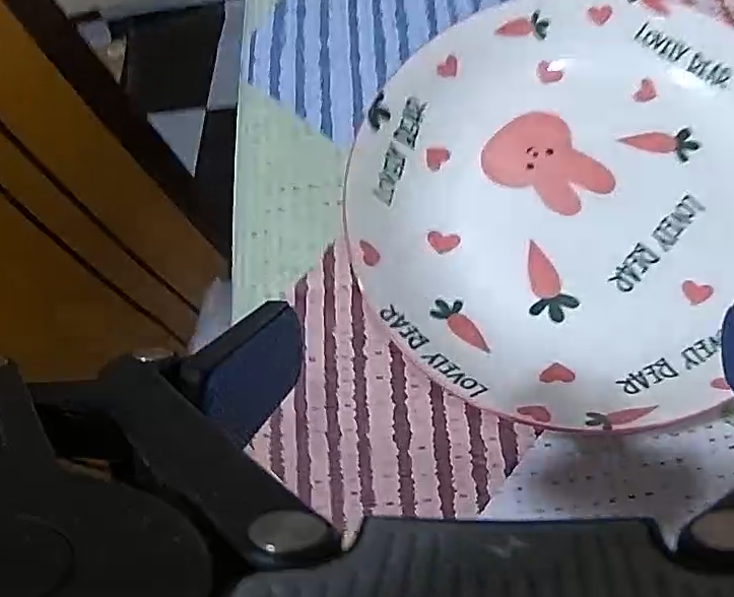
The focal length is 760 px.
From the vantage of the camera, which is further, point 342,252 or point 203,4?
point 203,4

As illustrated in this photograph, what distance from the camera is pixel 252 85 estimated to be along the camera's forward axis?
14.70 inches

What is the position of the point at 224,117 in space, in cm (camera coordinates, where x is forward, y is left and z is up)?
(130.3, 25.6, 31.0)

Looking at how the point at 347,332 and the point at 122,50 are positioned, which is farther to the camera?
the point at 122,50

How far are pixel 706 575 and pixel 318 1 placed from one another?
0.379m

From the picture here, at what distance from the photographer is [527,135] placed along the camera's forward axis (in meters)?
0.318

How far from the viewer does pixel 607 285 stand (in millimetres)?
286

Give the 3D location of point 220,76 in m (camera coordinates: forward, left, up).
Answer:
(1.342, 0.277, 0.395)

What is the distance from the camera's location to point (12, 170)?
431 millimetres

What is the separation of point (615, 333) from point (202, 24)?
132.3 cm

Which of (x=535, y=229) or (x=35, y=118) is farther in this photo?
(x=35, y=118)

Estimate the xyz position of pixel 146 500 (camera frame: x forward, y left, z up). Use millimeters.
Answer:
(71, 22, -20)

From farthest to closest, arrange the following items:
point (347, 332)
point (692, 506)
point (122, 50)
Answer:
point (122, 50) > point (347, 332) > point (692, 506)

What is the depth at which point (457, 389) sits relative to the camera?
0.845 ft

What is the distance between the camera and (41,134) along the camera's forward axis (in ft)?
1.472

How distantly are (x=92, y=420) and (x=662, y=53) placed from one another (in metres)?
0.298

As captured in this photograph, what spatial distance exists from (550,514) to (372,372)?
0.089 m

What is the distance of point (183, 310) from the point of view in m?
0.603

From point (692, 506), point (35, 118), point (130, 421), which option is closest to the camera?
point (130, 421)

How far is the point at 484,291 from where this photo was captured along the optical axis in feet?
0.972

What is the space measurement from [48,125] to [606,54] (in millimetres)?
344

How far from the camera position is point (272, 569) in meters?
0.067

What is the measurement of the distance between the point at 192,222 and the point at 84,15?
106.7 centimetres
